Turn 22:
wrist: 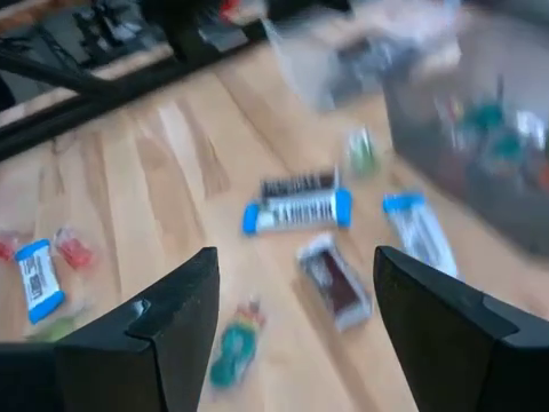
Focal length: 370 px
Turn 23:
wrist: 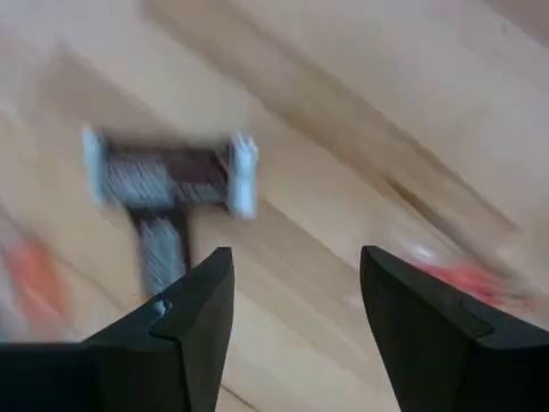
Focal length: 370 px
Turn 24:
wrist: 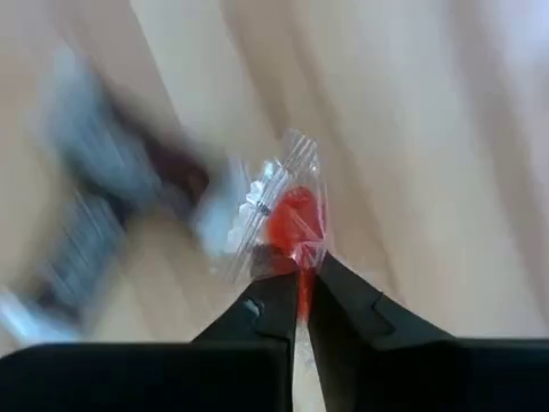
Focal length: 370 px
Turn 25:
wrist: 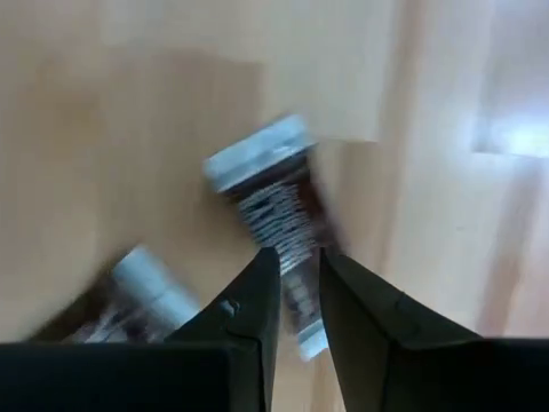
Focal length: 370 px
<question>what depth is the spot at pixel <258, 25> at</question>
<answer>10.6 cm</answer>
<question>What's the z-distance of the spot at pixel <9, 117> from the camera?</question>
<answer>9.1 cm</answer>
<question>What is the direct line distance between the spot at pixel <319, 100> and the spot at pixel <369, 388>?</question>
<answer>8.3 cm</answer>
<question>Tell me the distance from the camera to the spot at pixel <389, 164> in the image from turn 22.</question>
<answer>34.7 cm</answer>
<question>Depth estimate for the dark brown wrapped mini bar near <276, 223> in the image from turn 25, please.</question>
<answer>11.9 cm</answer>
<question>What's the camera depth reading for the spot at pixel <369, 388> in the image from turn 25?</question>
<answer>7.1 cm</answer>
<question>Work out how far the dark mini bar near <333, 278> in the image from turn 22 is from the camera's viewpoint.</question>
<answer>27.1 cm</answer>
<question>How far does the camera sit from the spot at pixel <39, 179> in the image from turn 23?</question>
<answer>17.5 cm</answer>
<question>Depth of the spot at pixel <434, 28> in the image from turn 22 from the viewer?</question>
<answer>49.0 cm</answer>
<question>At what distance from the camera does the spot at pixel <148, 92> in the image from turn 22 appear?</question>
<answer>56.8 cm</answer>
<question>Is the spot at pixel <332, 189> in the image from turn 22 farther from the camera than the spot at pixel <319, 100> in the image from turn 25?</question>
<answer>yes</answer>
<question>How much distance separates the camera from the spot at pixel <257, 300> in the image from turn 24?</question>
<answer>7.2 cm</answer>
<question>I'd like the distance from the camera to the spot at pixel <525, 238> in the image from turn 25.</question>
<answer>16.6 cm</answer>
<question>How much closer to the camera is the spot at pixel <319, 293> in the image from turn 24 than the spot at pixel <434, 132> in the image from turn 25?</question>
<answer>4.9 cm</answer>
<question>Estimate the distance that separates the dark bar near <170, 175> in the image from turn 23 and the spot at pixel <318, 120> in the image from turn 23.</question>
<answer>6.6 cm</answer>
